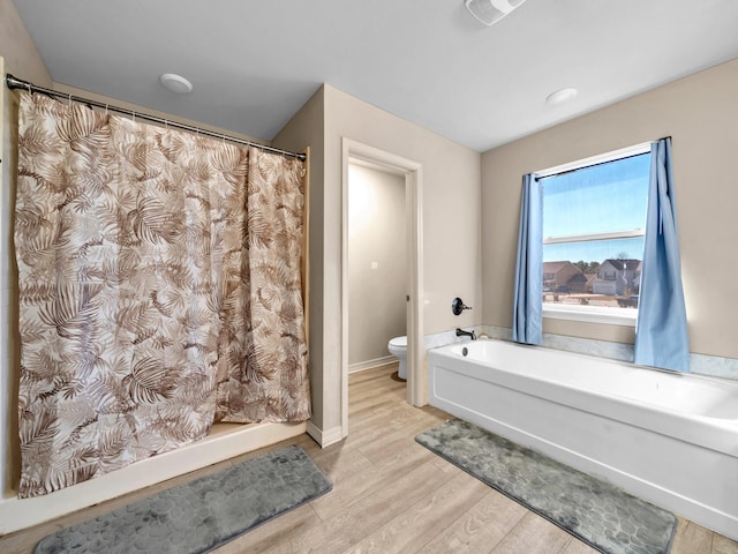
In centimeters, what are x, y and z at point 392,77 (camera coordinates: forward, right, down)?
(185, 15, -128)

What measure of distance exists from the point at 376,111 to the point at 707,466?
2.71 meters

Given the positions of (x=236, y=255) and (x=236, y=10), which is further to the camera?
(x=236, y=255)

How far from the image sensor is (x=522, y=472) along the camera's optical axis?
5.39 ft

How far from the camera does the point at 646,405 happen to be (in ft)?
4.73

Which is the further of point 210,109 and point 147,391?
point 210,109

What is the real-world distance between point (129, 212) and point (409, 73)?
1.85m

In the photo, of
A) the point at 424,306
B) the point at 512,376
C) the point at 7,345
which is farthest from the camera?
the point at 424,306

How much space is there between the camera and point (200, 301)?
5.82 feet

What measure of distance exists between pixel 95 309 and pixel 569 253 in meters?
3.36

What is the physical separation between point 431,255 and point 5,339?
2.58 m

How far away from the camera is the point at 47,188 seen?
1.37m

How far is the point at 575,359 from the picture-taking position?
90.0 inches

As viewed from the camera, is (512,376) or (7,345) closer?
(7,345)

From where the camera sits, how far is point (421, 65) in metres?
1.73

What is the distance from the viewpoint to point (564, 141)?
7.86 ft

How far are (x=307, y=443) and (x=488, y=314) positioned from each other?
2090 mm

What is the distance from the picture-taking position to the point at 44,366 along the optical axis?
1.35m

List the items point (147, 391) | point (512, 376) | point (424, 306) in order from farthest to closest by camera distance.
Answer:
point (424, 306), point (512, 376), point (147, 391)

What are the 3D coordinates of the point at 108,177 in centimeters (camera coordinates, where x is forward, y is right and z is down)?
(152, -138, -53)

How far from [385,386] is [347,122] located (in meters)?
2.42

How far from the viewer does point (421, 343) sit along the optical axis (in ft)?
8.13

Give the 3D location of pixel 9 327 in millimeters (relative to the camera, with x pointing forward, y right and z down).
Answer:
(1314, -1646, 230)
